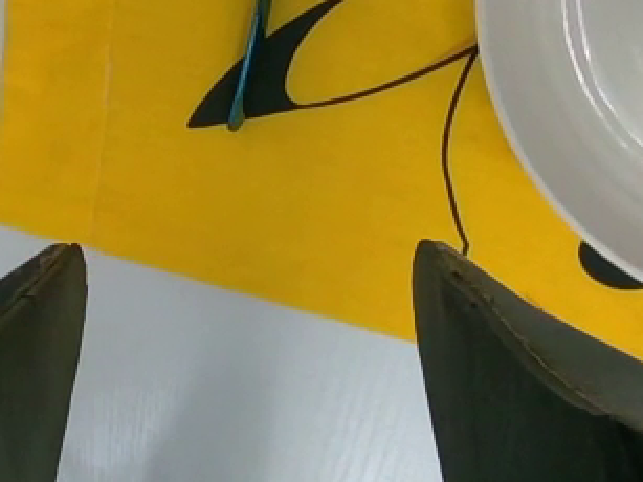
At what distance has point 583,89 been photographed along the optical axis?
9.51 inches

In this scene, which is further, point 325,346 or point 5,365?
point 325,346

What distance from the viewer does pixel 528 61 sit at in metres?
0.23

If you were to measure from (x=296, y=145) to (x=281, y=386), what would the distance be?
10.3cm

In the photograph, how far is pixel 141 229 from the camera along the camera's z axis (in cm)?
30.6

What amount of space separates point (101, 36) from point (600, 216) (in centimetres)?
17.1

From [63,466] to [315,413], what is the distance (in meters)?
0.13

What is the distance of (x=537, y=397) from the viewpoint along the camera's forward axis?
0.292 ft

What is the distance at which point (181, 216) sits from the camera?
0.30m

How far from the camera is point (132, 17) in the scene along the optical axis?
0.27 metres

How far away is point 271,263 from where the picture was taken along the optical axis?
0.30 metres

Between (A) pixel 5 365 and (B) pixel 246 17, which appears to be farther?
(B) pixel 246 17

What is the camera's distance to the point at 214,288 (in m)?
0.31

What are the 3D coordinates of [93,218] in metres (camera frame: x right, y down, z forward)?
(-0.088, -0.008, 0.308)

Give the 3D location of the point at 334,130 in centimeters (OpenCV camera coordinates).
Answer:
(0.4, -3.7, 27.3)

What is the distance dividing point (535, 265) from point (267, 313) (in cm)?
9.9

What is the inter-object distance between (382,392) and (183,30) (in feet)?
0.51

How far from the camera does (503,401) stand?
0.328ft

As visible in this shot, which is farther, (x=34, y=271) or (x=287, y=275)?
(x=287, y=275)

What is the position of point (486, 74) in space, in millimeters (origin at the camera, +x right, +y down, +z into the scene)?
(46, -46, 229)

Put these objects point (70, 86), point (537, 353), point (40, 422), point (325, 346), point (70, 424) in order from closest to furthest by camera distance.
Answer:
point (537, 353) → point (40, 422) → point (70, 86) → point (325, 346) → point (70, 424)

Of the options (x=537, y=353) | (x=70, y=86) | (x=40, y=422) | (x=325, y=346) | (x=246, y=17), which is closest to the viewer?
(x=537, y=353)

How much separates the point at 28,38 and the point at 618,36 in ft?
0.64
